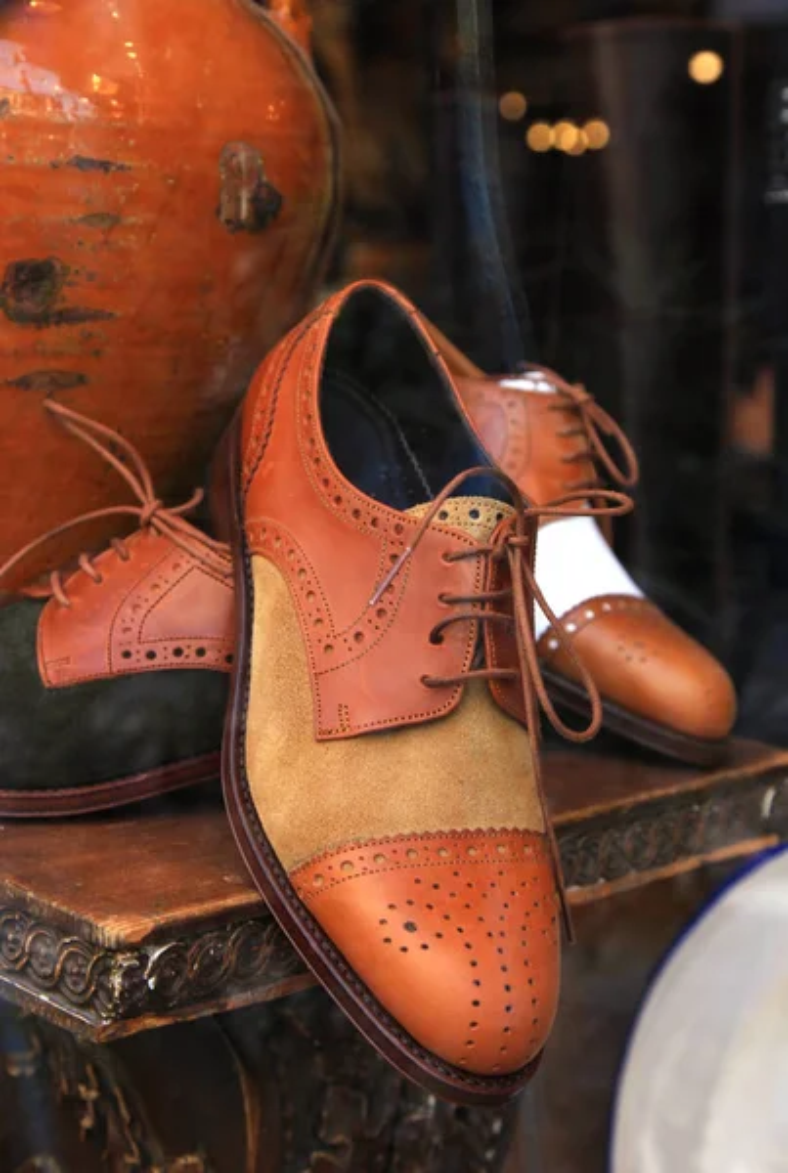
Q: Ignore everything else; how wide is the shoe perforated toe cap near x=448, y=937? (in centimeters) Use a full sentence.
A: The true width of the shoe perforated toe cap near x=448, y=937 is 8.3 cm.
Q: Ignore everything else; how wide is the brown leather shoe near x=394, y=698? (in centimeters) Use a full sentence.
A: The true width of the brown leather shoe near x=394, y=698 is 9.8 cm.
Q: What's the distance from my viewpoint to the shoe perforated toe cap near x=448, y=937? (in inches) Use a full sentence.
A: Along the camera's viewing axis, the shoe perforated toe cap near x=448, y=937 is 29.4 in out.
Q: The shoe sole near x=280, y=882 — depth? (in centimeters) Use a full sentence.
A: The z-distance from the camera to the shoe sole near x=280, y=882 is 78.0 cm.
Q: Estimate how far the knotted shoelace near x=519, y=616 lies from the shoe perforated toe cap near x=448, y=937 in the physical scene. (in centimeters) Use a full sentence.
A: The vector from the shoe perforated toe cap near x=448, y=937 to the knotted shoelace near x=519, y=616 has a length of 10.5 cm.
